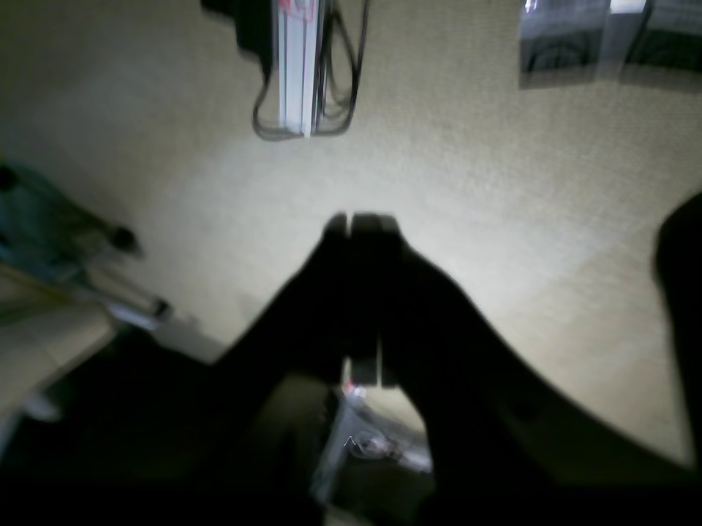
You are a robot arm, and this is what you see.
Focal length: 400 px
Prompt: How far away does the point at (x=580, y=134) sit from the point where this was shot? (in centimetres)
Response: 59.0 cm

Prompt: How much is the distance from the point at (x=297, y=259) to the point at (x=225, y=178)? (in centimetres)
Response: 26.4 cm

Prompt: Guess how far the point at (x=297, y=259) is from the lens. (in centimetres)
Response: 105.0 cm

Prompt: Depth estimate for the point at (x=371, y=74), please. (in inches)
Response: 25.2 in

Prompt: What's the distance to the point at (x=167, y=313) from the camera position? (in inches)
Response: 61.5 in

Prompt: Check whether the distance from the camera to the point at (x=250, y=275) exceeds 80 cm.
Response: yes

